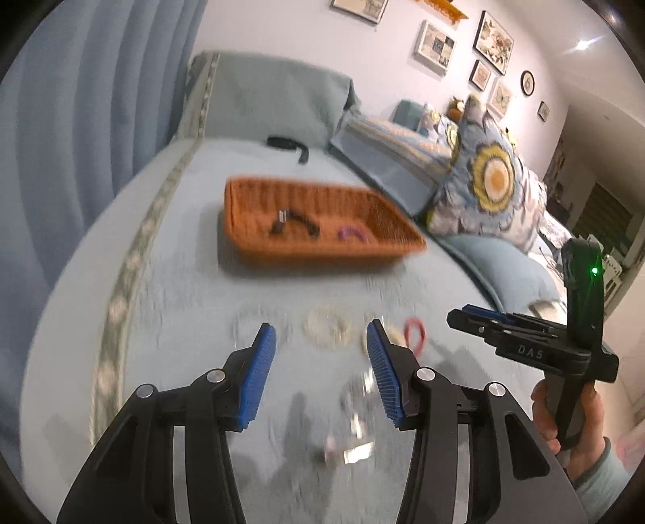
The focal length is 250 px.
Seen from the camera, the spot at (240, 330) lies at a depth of 23.2 cm.
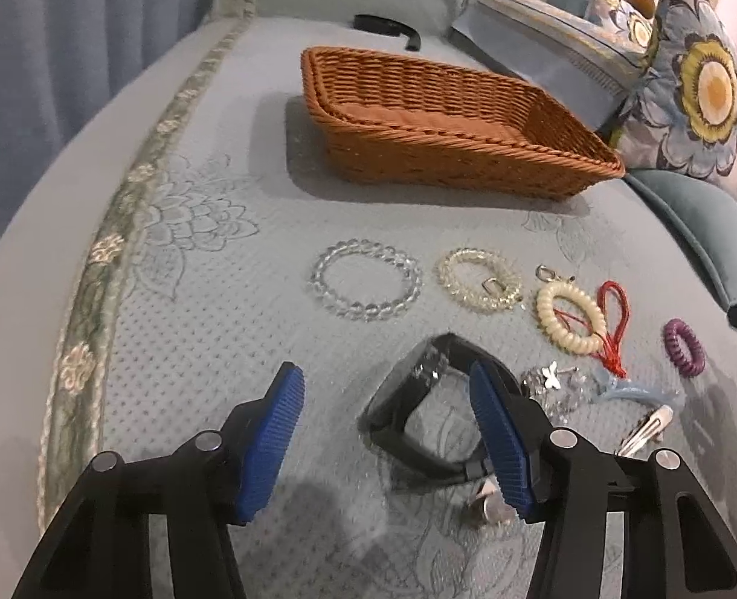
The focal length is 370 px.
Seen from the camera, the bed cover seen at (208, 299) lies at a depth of 18.4 cm.
